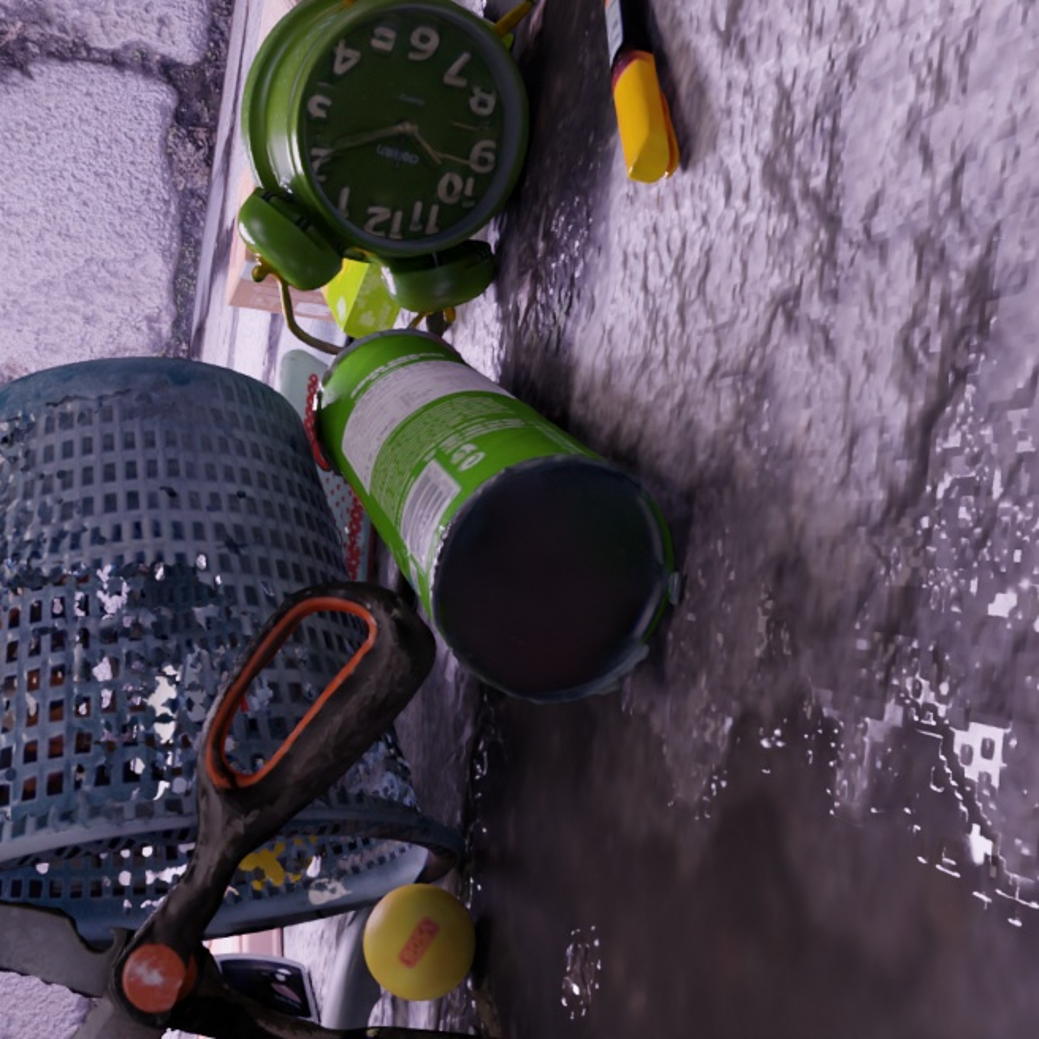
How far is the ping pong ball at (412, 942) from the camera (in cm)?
52.0
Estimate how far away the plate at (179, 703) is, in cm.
78.7
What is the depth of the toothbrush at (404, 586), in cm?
68.9
